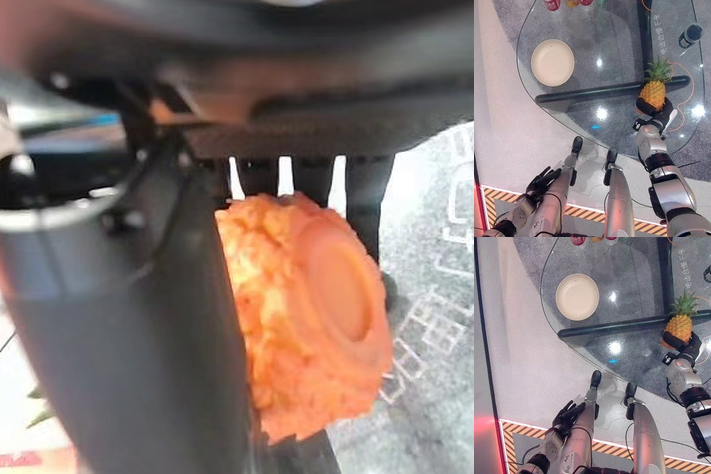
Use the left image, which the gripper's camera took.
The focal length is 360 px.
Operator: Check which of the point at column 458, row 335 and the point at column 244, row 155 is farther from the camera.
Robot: the point at column 458, row 335
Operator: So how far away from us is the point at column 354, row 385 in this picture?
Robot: 4.1 inches
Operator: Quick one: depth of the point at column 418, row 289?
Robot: 6.3 inches
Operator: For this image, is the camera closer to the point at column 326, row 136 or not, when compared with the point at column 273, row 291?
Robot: yes
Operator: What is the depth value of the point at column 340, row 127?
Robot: 2.5 inches
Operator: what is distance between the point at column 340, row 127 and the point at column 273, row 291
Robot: 2.2 inches
